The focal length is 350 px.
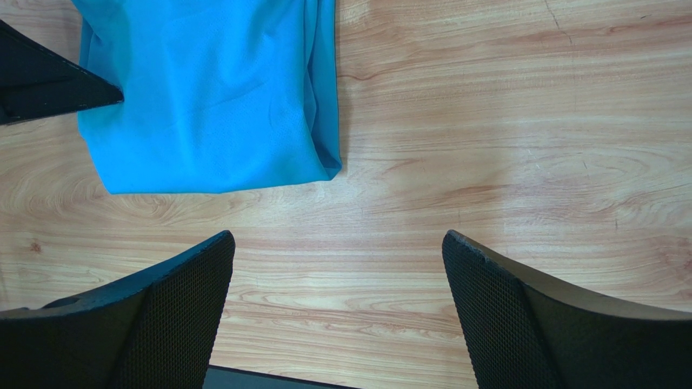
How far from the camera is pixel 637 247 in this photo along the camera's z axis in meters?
0.210

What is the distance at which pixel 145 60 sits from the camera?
0.272 metres

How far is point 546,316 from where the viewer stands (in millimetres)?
73

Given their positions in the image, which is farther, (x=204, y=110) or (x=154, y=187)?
(x=154, y=187)

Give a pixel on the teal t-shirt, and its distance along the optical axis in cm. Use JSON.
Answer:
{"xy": [211, 97], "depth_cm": 25.7}

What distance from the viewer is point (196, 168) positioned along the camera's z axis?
263mm

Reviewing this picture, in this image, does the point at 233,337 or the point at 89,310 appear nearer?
the point at 89,310

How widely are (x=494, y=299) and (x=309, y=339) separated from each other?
232 millimetres

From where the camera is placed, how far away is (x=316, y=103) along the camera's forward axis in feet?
0.820

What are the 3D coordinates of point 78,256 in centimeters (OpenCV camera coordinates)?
(-28.8, 6.9, 37.8)

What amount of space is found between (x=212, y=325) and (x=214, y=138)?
0.558 feet

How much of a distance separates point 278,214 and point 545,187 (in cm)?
19.6

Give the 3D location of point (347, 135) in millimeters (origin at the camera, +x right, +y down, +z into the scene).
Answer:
(4, -43, 258)

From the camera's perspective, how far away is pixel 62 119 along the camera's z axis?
35.2 centimetres

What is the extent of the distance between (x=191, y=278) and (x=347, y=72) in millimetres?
191

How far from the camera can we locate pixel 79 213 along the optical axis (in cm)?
36.6

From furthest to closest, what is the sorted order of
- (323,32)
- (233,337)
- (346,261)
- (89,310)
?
(233,337) → (346,261) → (323,32) → (89,310)

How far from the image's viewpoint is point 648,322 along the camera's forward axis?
0.049 m
